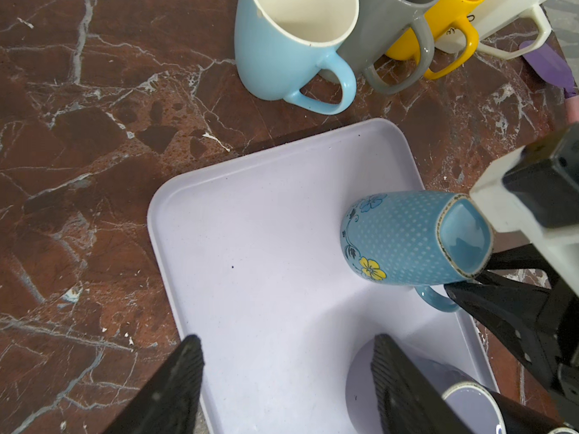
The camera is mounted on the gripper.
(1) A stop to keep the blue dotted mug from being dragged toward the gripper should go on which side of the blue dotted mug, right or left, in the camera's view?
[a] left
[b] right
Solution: a
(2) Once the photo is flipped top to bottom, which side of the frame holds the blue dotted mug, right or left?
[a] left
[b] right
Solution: b
